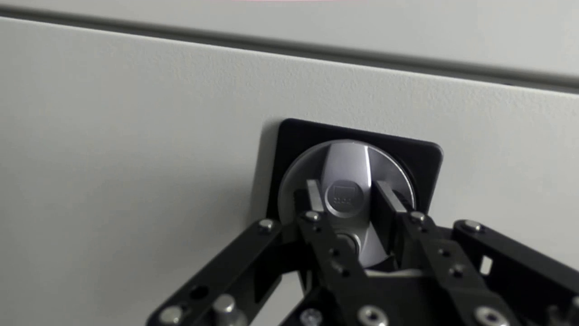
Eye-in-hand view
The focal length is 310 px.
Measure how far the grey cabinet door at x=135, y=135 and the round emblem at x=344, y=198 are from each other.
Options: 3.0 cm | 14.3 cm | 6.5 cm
14.3 cm
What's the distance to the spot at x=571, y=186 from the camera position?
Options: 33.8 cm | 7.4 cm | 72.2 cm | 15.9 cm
15.9 cm
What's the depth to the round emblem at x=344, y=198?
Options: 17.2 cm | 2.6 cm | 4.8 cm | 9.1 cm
17.2 cm
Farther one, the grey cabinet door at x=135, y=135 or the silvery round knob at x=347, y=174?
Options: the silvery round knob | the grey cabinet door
the grey cabinet door
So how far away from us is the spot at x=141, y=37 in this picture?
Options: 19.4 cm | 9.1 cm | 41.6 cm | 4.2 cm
19.4 cm
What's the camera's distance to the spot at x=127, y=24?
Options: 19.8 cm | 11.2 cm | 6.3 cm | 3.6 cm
19.8 cm
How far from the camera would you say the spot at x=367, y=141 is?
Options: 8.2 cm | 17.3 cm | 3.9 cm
17.3 cm
